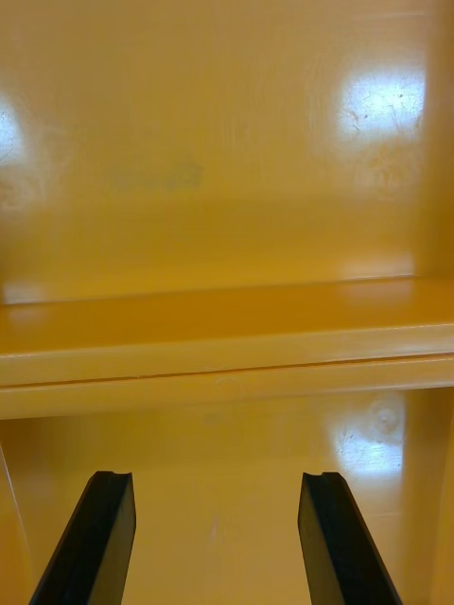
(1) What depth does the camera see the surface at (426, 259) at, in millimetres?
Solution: Roughly 218 mm
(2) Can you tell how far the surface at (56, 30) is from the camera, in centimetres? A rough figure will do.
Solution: Roughly 18 cm
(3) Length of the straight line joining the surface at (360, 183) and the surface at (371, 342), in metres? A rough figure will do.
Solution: Roughly 0.09 m
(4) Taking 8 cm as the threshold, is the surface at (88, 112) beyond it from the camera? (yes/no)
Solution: Yes
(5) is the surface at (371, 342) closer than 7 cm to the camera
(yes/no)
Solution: No
